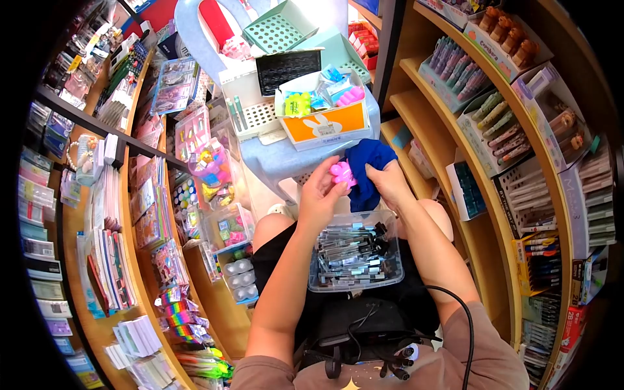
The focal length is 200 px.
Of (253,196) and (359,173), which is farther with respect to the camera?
(253,196)

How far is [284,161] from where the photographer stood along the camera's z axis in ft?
1.493

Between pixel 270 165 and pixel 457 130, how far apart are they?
1.513 feet

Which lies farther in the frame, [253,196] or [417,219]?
[253,196]

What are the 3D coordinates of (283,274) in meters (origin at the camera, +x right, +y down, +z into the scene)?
(-0.066, 0.129, 0.306)

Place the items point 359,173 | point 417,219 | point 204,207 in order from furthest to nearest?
point 204,207 → point 359,173 → point 417,219

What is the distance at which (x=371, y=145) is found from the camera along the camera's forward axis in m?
0.332

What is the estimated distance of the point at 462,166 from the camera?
490 millimetres

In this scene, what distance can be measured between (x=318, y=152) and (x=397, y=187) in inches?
8.42

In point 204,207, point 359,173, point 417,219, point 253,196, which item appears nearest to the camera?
point 417,219

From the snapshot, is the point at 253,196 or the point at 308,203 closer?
the point at 308,203

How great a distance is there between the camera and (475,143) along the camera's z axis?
34.7cm

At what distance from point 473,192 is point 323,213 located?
497mm

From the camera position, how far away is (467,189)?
482mm

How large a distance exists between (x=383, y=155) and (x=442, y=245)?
180 mm

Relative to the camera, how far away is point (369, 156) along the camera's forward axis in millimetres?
329

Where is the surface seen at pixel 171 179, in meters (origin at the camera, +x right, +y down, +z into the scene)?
(-0.833, -0.090, 0.861)

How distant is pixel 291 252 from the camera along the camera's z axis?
0.317 m

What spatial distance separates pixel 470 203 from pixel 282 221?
20.55 inches

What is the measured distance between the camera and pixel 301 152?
1.494 ft

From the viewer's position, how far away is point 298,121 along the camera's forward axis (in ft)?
1.138

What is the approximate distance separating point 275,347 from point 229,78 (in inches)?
22.32

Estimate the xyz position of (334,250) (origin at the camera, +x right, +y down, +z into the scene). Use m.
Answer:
(0.023, 0.123, 0.436)
